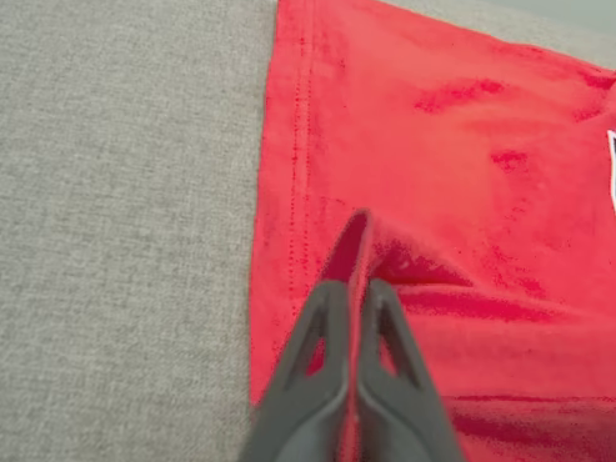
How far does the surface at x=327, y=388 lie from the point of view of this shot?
7.9 centimeters

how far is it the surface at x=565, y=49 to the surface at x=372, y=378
34.7 centimeters

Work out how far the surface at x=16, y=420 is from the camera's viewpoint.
14.0 centimeters

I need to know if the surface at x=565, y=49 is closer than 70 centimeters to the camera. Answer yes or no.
yes

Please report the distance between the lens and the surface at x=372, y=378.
8.1 centimeters

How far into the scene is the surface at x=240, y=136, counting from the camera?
22.6 centimeters

